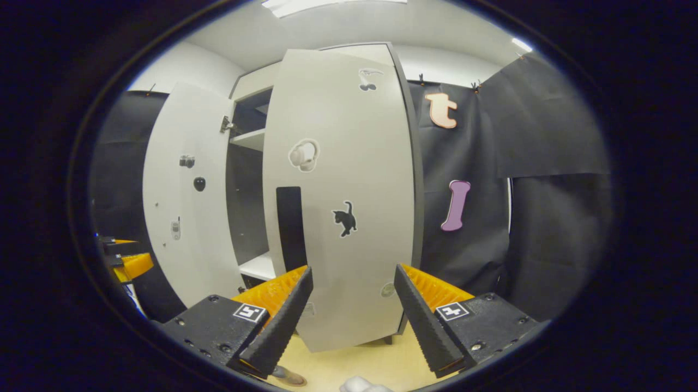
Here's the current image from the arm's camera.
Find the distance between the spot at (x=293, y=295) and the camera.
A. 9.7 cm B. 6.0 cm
A
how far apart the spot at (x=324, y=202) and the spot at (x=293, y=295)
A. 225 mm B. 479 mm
A
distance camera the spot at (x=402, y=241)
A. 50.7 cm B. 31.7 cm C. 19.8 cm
B
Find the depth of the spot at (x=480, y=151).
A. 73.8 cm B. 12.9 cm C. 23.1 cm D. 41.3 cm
A
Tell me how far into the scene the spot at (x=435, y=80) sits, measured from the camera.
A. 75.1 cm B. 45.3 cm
A
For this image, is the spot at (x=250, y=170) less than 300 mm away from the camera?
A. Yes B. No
B
